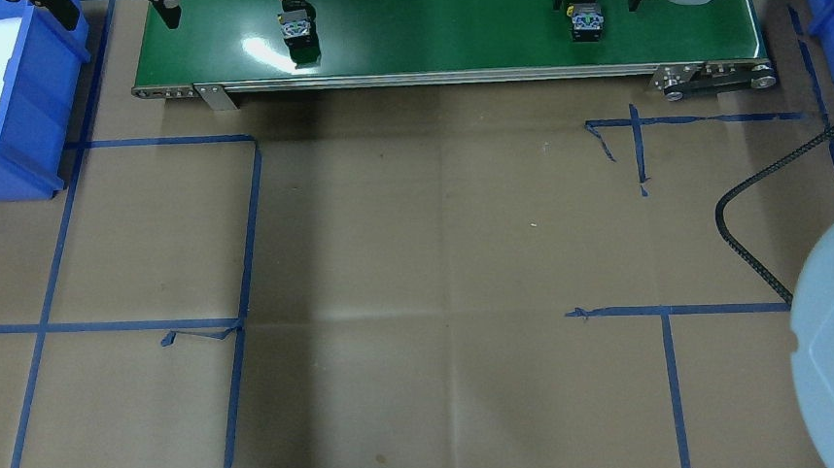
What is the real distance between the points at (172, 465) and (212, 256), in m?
0.232
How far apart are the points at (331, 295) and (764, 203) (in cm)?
53.3
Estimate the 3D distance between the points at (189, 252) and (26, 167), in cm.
21.5
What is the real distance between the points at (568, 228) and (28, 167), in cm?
65.4
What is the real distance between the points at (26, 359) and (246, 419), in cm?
27.9
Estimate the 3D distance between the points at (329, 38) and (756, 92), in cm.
55.5
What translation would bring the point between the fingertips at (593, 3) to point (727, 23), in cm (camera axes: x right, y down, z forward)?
17.2, 2.1, 2.0
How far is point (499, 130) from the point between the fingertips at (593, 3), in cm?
19.6
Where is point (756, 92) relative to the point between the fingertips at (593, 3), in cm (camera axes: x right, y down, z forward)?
22.2, 10.5, 4.8
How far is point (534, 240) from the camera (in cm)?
81.9
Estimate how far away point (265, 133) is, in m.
0.899
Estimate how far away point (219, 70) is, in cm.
86.3
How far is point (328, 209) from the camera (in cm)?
84.7
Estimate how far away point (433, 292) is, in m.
0.797
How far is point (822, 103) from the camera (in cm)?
87.2
